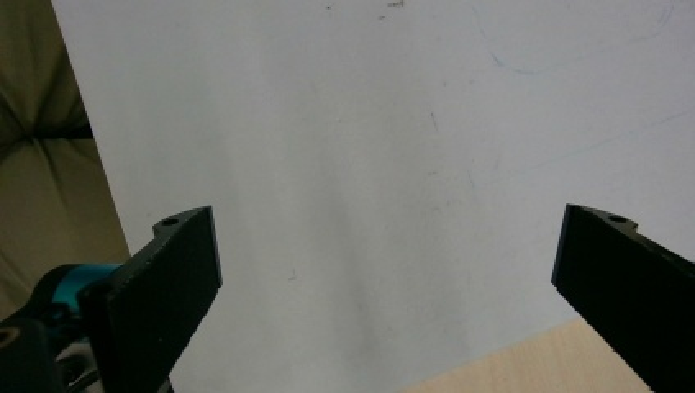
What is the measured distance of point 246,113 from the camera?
25.8 centimetres

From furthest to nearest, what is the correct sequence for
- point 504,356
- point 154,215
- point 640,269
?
point 504,356
point 154,215
point 640,269

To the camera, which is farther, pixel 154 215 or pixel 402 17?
pixel 402 17

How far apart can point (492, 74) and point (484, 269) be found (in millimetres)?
153

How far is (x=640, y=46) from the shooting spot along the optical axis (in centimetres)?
29.9

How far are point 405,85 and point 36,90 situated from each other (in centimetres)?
39.6

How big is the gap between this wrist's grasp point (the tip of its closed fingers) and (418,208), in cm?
16.2

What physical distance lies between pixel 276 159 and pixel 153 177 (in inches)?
3.39

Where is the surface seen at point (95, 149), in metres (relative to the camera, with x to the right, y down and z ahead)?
(-0.277, -0.051, 0.390)

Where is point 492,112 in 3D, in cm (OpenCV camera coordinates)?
(11.4, -6.6, 28.0)

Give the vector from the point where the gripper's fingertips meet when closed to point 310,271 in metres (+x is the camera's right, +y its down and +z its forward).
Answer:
(-0.035, 0.047, 0.144)

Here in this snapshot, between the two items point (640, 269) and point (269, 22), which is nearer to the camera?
point (640, 269)

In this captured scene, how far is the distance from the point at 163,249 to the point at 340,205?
0.627 feet

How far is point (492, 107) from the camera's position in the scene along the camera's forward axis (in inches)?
11.03

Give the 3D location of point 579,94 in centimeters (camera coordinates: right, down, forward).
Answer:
(19.0, -8.4, 29.0)

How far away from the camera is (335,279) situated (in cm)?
25.8

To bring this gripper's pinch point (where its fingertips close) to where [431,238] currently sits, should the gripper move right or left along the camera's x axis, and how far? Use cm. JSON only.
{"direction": "right", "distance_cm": 5.5}

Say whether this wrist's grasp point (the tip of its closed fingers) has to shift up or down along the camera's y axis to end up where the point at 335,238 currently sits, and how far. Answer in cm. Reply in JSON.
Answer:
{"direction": "down", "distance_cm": 2.4}

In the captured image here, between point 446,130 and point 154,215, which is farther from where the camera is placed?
point 446,130

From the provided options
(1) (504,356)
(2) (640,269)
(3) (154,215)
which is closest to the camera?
(2) (640,269)

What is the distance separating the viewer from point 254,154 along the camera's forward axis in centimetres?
25.7

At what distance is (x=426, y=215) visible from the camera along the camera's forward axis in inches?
10.56

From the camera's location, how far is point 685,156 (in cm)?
29.7

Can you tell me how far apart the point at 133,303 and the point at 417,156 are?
0.760 ft

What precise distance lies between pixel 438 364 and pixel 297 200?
15.9 cm

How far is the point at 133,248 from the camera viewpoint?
9.60 inches

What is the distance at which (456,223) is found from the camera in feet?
0.887
